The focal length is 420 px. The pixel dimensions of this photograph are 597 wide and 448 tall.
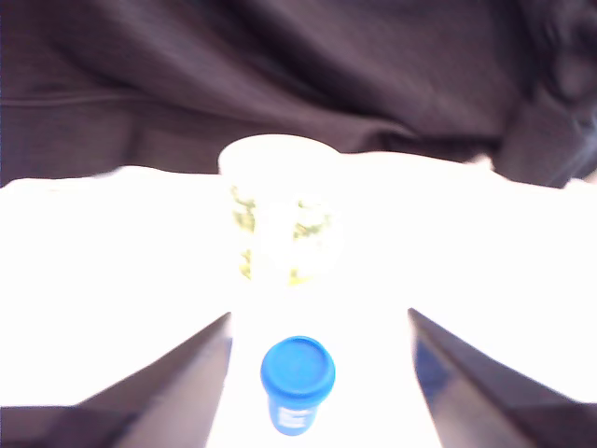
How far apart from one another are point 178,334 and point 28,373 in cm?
7.8

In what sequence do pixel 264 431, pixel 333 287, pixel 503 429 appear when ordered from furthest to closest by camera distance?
1. pixel 333 287
2. pixel 264 431
3. pixel 503 429

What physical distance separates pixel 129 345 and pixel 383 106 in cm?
33.1

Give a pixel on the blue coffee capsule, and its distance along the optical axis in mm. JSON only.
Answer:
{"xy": [297, 383], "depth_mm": 163}

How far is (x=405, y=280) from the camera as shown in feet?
0.977

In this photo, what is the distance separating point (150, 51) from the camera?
334 millimetres

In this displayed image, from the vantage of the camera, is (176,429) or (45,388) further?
(45,388)

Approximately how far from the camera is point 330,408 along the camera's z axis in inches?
8.60

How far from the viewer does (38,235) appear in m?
0.323

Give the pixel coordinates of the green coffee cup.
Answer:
(281, 210)

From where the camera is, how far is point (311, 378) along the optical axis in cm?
16.5

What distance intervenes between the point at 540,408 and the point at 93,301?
0.878ft

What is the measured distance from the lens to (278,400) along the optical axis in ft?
0.530

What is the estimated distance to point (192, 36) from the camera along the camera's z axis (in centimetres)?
35.1

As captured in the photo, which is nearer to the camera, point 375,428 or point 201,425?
point 201,425

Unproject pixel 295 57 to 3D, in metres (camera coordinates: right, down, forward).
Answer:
(-0.006, -0.156, 0.400)

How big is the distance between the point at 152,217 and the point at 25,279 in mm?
101

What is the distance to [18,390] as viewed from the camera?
0.217 m

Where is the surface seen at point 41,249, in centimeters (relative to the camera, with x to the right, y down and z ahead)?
(-19.0, 2.0, 31.0)
